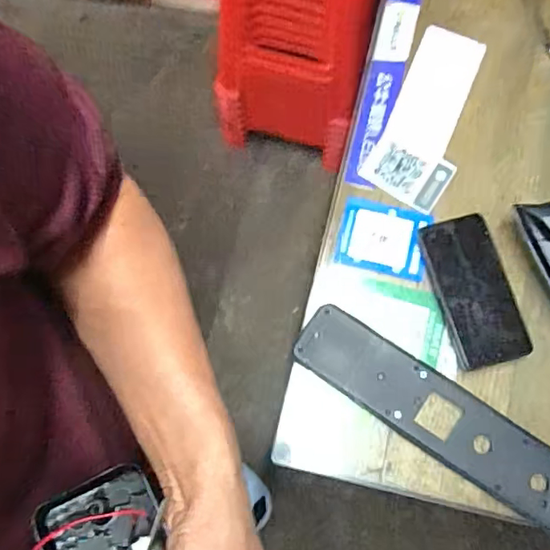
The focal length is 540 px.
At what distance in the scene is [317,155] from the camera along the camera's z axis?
1508 millimetres

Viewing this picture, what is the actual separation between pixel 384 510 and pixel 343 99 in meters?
0.980

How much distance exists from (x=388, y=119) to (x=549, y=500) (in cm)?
45.1

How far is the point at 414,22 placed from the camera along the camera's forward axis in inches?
27.26

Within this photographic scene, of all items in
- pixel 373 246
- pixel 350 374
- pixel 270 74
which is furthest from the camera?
pixel 270 74

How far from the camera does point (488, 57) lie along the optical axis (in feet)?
2.190

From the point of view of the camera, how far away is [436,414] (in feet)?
1.740

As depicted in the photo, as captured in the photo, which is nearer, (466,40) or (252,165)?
(466,40)

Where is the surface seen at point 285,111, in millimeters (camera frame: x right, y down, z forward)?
(29, -390, 1365)

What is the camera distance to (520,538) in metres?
1.253

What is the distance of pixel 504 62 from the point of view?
66.6 centimetres

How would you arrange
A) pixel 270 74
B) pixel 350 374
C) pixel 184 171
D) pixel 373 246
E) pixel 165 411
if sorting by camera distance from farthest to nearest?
1. pixel 184 171
2. pixel 270 74
3. pixel 373 246
4. pixel 350 374
5. pixel 165 411

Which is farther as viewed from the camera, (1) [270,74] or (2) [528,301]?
(1) [270,74]

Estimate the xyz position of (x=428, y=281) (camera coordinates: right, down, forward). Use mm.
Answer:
(168, 10, 577)

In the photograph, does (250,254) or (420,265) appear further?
(250,254)

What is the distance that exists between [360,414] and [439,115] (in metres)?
0.361

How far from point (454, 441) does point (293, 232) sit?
94.7 centimetres

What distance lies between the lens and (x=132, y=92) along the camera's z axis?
1.965 m

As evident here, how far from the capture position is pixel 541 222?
531mm

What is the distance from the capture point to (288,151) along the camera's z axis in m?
1.537

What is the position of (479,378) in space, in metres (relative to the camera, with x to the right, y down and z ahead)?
(0.219, 0.112, 0.551)

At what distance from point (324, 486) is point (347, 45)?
3.339 feet

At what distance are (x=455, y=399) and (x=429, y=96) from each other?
361mm
